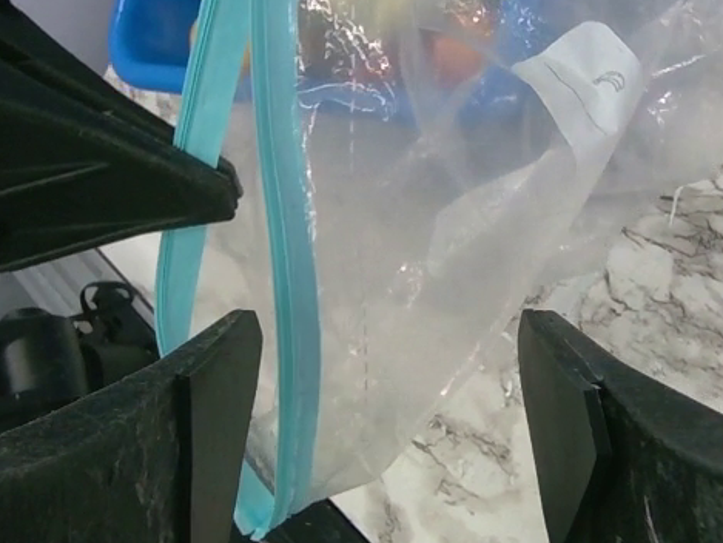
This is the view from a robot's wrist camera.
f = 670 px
[request] What depth does the camera see the surface at <59, 70> at in centimeters? Leave out the unit.
[reply] 18.8
[request] Pick the nearer of the surface at <722, 181> and the surface at <680, 537>.
[reply] surface at <680, 537>
[request] camera to the surface at <11, 468> longer than camera to the surface at <369, 497>?
[reply] no
[request] How much greater is the camera distance to the surface at <97, 281> than to the surface at <672, 218> in centimeters? Leave out the unit.
[reply] 24.4
[request] In the actual world, the surface at <369, 497> is how far from the surface at <722, 181> in centimeters? Leave out the unit.
[reply] 30.9
